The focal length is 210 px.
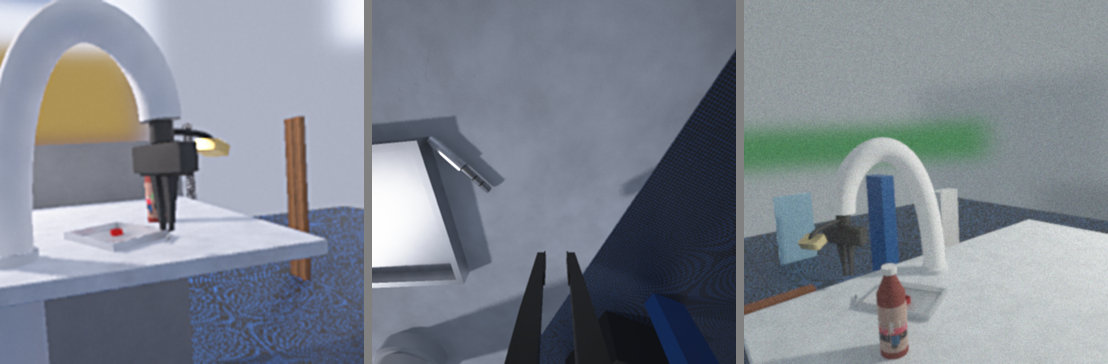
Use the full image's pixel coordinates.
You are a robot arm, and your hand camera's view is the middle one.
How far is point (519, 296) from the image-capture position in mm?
242

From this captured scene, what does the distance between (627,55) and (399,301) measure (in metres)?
0.343

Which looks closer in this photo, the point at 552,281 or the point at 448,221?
the point at 448,221

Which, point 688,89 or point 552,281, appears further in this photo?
point 552,281

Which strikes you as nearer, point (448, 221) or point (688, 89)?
point (688, 89)

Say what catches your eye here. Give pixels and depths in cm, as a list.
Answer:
- plug (456, 162): 17.1 cm
- tray (380, 217): 20.0 cm

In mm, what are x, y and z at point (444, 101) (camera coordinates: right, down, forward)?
(-84, -62, 162)

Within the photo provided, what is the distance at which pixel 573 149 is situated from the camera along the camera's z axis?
0.579 feet

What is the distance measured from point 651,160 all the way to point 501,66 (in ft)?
0.450

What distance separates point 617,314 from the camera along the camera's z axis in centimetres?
149.1

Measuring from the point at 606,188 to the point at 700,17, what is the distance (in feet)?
0.431

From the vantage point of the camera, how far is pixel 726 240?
1.254 m

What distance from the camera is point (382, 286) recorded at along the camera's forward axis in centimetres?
21.6

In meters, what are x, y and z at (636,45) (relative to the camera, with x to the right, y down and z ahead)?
(0.056, -0.093, 0.148)

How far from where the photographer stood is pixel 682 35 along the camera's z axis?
0.479 ft

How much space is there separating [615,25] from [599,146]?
0.082m

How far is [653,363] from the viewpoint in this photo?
129.3 centimetres

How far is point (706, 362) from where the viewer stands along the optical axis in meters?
1.104
